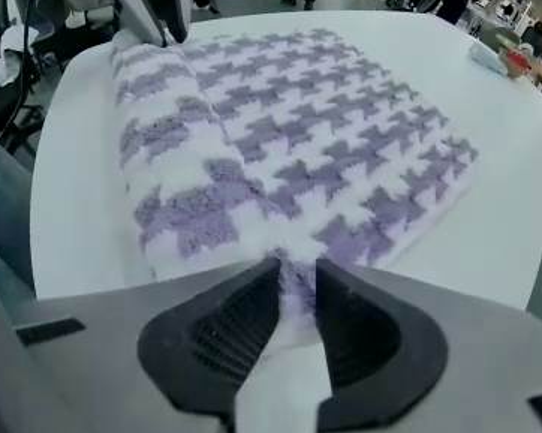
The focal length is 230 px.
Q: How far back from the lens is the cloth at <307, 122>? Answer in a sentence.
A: The range from the camera to the cloth at <307, 122> is 208 mm.
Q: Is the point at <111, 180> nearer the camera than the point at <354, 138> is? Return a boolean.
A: True
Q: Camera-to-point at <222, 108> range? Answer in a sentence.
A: Looking through the camera, the point at <222, 108> is about 207 mm away.
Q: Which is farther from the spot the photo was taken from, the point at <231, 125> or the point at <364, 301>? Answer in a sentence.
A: When the point at <231, 125> and the point at <364, 301> are compared by camera distance, the farther is the point at <231, 125>.
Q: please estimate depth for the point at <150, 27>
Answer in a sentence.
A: From the viewpoint of this photo, the point at <150, 27> is 175 mm away.
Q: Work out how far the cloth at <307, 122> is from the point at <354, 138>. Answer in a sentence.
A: As the crow flies, the cloth at <307, 122> to the point at <354, 138> is 49 mm.
